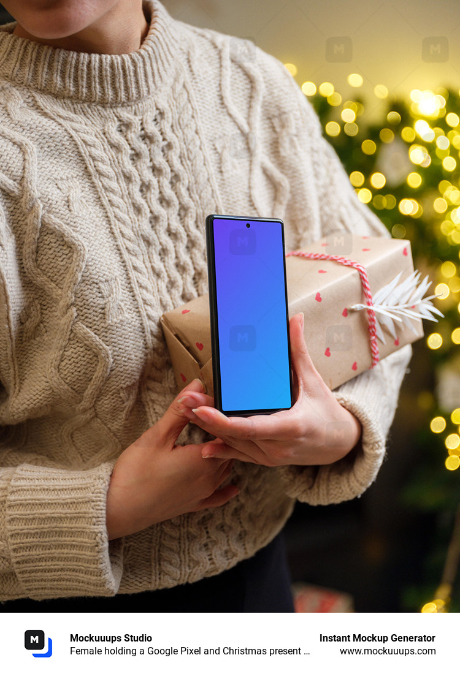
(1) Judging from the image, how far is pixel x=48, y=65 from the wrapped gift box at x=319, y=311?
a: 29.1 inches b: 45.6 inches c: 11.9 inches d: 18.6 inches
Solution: c
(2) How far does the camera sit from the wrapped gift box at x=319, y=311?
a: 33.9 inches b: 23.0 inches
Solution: b
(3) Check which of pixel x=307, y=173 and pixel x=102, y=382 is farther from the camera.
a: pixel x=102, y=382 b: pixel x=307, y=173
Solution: b
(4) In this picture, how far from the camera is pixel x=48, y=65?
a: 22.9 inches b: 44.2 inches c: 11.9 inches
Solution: a
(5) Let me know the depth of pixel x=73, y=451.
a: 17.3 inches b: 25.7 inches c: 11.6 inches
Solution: b
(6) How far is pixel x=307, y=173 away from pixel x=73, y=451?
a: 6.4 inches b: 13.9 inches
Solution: b
